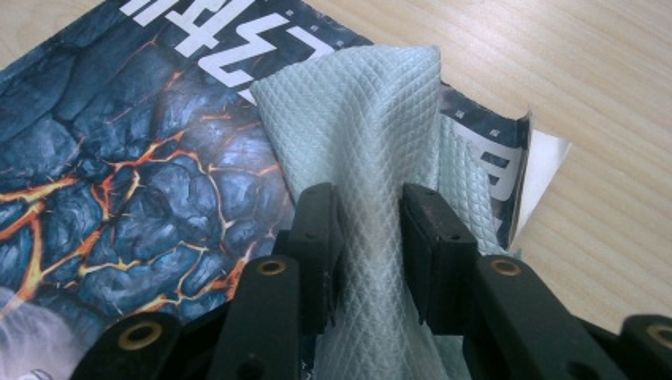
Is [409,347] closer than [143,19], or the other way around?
[409,347]

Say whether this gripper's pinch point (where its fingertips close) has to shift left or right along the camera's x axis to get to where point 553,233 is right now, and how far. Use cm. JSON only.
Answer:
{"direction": "right", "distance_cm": 7.4}

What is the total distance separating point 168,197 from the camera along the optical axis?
11.5cm

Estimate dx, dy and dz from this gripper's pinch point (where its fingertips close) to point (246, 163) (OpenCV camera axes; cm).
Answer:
(-4.0, -1.6, 0.9)

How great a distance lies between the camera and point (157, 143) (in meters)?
0.122

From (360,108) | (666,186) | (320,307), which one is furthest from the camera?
(666,186)

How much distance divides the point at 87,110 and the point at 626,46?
0.796 ft

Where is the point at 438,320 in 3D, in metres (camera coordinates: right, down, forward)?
(0.022, 0.027, 0.072)

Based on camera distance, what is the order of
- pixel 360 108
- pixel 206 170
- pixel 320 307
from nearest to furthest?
pixel 320 307 < pixel 360 108 < pixel 206 170

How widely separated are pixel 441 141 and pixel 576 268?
0.073 meters

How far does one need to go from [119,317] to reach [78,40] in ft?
0.366

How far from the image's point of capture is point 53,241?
108 mm

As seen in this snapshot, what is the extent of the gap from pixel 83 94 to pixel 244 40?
6.4 cm

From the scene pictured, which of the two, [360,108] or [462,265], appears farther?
[360,108]

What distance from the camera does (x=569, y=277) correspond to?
0.408 feet

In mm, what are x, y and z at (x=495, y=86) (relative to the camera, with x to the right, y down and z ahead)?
(72, -47, 155)

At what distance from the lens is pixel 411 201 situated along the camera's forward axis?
0.276 feet

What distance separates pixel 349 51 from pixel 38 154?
112 millimetres

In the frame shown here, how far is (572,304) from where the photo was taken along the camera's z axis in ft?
0.396

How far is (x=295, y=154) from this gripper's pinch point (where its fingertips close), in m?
0.029

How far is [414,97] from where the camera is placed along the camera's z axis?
93 mm

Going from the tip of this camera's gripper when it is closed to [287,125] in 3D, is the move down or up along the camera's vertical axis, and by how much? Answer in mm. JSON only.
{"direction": "up", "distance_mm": 25}

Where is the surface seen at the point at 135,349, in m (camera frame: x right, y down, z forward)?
(-0.030, 0.024, 0.051)

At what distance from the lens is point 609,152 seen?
0.145 m

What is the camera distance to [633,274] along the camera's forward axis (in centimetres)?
12.6
